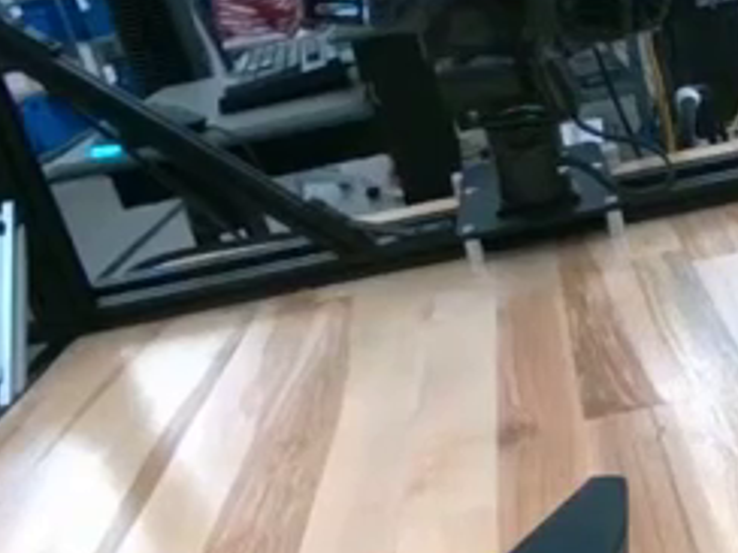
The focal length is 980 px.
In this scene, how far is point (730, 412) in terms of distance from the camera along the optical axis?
43.5 cm

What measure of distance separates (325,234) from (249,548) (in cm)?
38.4

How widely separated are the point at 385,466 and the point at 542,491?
0.313 ft

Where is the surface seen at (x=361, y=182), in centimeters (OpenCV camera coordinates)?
(-0.2, -8.4, 93.2)

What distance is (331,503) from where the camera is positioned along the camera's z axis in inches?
18.95

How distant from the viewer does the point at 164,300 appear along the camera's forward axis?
83.3 cm

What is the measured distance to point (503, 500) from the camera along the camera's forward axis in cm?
43.4

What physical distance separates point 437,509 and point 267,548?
0.259ft

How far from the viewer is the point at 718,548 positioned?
344mm

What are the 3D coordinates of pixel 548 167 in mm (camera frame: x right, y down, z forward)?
(138, -83, 750)

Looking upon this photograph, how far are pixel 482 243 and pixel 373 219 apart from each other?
0.120 meters

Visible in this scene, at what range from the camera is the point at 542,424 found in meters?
0.483

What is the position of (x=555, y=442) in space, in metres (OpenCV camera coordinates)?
(0.089, 0.080, 0.464)

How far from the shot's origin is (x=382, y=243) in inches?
31.62

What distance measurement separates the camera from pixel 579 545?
8.4 cm

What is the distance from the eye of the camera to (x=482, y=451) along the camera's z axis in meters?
0.481
